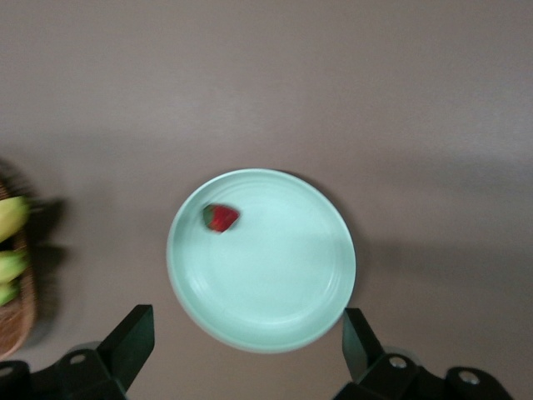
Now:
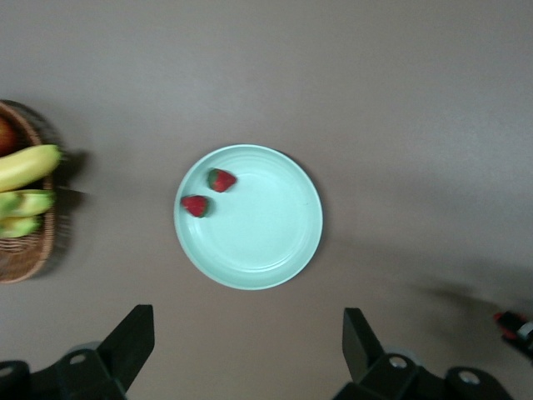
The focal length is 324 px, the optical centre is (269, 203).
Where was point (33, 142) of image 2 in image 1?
[1, 196]
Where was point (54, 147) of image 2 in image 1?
[20, 199]
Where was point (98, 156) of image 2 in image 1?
[76, 202]
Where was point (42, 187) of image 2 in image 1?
[14, 246]
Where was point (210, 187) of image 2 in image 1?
[207, 227]
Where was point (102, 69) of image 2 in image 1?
[67, 100]
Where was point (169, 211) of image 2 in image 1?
[164, 259]
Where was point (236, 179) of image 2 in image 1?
[239, 213]
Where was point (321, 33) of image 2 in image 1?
[323, 15]
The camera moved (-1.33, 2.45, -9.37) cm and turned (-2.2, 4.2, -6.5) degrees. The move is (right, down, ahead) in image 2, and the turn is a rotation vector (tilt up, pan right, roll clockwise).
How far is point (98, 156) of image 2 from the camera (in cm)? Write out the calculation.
Same point in image 1: (76, 202)
Lens distortion: small
Corrected for the turn = (76, 202) rotated by (2.2, -4.2, 6.5) degrees = (44, 165)
Shift in x = 44 - 98 = -54 px
Pixels from centre = 44 - 269 = -225 px
Depth = (focal length · move right - pixels from centre · move ahead) / shift = (324 · (-1.33) - (-225) · (-9.37)) / (-54) = (-430.92 - 2108.25) / (-54) = -2539.17 / (-54) = 47.0 cm
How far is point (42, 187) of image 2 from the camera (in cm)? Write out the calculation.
Same point in image 1: (14, 246)
Lens distortion: small
Corrected for the turn = (14, 246) rotated by (2.2, -4.2, 6.5) degrees = (-29, 204)
Shift in x = -29 - 42 = -71 px
Pixels from centre = -29 - 269 = -298 px
Depth = (focal length · move right - pixels from centre · move ahead) / shift = (324 · (-1.33) - (-298) · (-9.37)) / (-71) = (-430.92 - 2792.26) / (-71) = -3223.18 / (-71) = 45.4 cm
